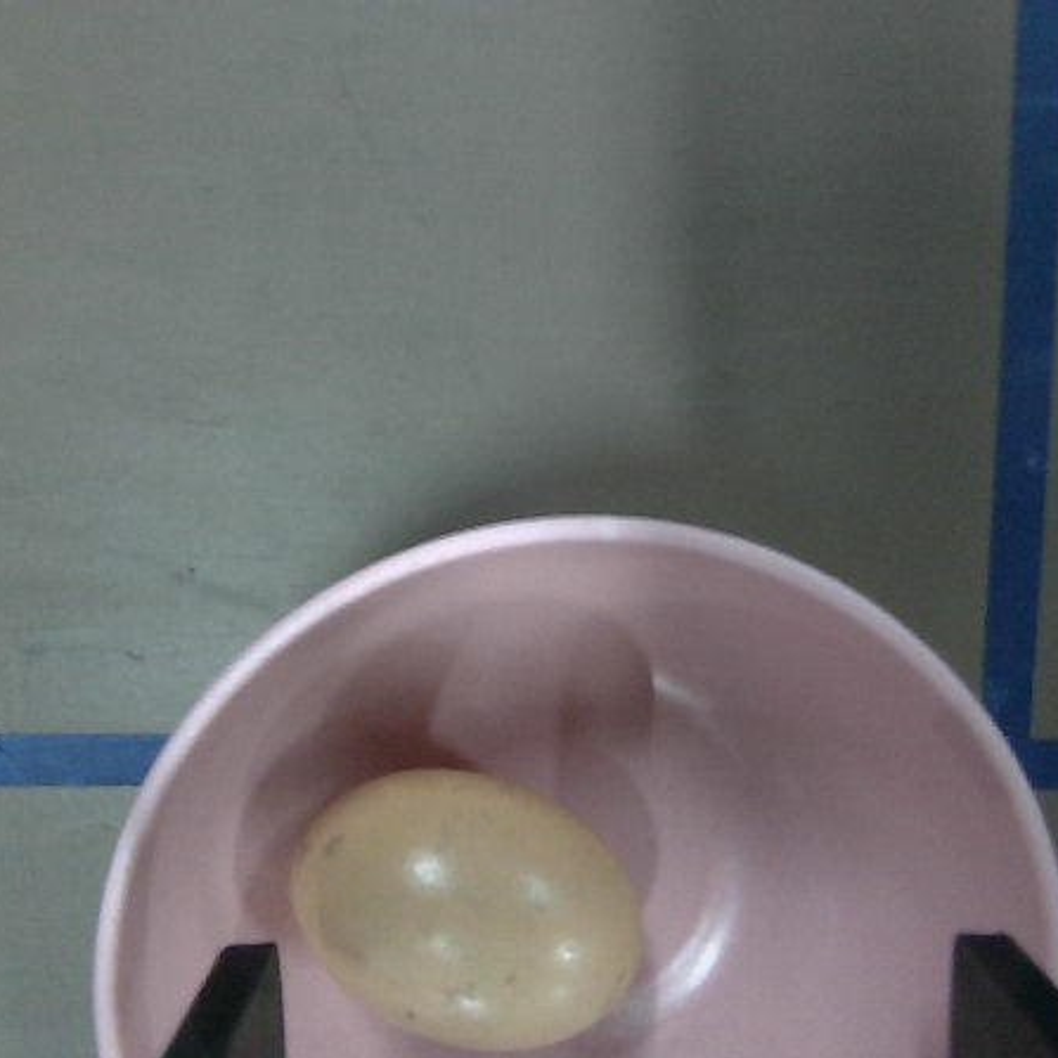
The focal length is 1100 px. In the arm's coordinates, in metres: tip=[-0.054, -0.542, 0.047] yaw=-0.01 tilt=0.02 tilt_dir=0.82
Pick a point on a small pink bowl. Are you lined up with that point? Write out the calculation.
Small pink bowl: at (872, 711)
Spot straight below the gripper: (599, 923)
Error right in the picture ~ 0.040 m
Error up in the picture ~ 0.036 m
Picture right, in the arm's axes = (cos(yaw), sin(yaw)) = (cos(-0.01), sin(-0.01)) = (1.000, -0.010)
Picture up, in the arm's axes = (-sin(yaw), cos(yaw)) = (0.010, 1.000)
Move = error right * picture right + error up * picture up = 0.040 * (1.000, -0.010) + 0.036 * (0.010, 1.000) = (0.040, 0.036) m
New position = tip + move = (-0.054, -0.542) + (0.040, 0.036) = (-0.014, -0.506) m
Distance to move = sqrt(0.040**2 + 0.036**2) = 0.054 m
Lined up (within 0.02 m)? 0.054 >= 0.02, so no
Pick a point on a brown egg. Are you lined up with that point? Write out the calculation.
Brown egg: at (469, 912)
Spot straight below the gripper: (599, 923)
Error right in the picture ~ -0.021 m
Error up in the picture ~ 0.003 m
Picture right, in the arm's axes = (cos(yaw), sin(yaw)) = (cos(-0.01), sin(-0.01)) = (1.000, -0.010)
Picture up, in the arm's axes = (-sin(yaw), cos(yaw)) = (0.010, 1.000)
Move = error right * picture right + error up * picture up = -0.021 * (1.000, -0.010) + 0.003 * (0.010, 1.000) = (-0.021, 0.003) m
New position = tip + move = (-0.054, -0.542) + (-0.021, 0.003) = (-0.075, -0.539) m
Distance to move = sqrt((-0.021)**2 + 0.003**2) = 0.021 m
Lined up (within 0.02 m)? 0.021 >= 0.02, so no
